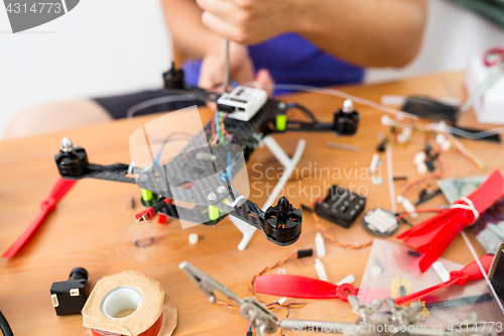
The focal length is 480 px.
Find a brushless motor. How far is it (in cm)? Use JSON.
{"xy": [283, 222], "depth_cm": 33.8}
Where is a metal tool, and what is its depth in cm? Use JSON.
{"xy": [226, 67], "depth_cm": 46.1}
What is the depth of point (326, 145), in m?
0.521
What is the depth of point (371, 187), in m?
0.468
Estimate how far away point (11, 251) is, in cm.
40.6
